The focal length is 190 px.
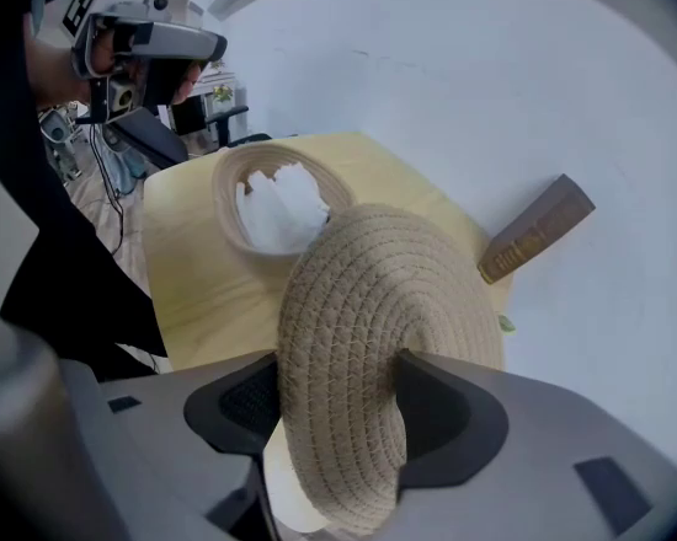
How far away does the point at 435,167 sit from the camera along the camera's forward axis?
404 millimetres

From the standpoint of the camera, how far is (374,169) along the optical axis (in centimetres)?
40.2

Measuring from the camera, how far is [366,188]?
35.4 cm

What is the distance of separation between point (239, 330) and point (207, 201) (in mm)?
224

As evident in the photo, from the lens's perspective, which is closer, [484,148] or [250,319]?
[250,319]

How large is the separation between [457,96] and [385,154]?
24.0cm

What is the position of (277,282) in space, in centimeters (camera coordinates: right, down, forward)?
(-7.6, 1.5, 22.7)

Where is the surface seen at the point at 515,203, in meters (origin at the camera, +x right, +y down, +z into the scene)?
(0.383, -0.140, 0.289)

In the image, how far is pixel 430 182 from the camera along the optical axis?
42.9 centimetres

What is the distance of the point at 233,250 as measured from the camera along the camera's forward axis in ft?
0.770

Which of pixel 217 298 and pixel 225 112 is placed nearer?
pixel 217 298

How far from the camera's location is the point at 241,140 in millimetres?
796

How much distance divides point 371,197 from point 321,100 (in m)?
0.570

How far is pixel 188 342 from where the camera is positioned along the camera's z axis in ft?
0.560

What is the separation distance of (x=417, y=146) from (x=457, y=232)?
264 millimetres

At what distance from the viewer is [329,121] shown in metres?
0.591

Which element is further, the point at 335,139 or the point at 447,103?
the point at 335,139
